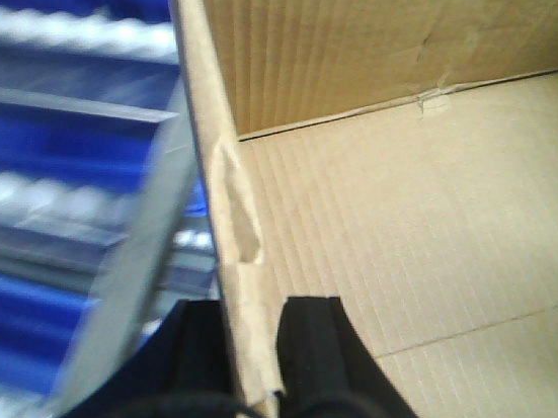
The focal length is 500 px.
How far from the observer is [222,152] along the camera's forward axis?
0.322 feet

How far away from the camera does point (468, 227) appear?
0.318 meters

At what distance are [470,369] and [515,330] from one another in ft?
0.117

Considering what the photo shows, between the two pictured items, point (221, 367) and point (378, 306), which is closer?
point (221, 367)

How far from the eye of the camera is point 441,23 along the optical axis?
0.882 feet

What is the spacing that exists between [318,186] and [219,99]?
0.222 m

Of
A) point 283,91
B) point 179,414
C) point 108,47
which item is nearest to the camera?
point 179,414

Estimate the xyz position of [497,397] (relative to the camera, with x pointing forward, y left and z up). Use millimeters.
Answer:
(287, -118, -102)

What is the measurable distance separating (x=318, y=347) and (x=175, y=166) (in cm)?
27.1

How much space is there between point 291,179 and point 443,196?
96mm

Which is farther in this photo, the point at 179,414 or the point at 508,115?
the point at 508,115

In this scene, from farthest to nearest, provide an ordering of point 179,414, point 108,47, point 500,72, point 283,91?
point 108,47
point 500,72
point 283,91
point 179,414

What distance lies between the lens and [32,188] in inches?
15.36

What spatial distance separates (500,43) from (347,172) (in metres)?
0.116

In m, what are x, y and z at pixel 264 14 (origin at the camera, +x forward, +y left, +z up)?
(0.221, 0.006, 0.087)

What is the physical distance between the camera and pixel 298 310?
9.7 centimetres

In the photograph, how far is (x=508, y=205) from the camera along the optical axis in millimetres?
323

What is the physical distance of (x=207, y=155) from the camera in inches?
3.85

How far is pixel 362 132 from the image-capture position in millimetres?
333

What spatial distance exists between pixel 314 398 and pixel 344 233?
0.239 m

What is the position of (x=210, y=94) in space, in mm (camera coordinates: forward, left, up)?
(102, 14, 24)

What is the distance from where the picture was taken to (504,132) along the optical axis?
1.113ft
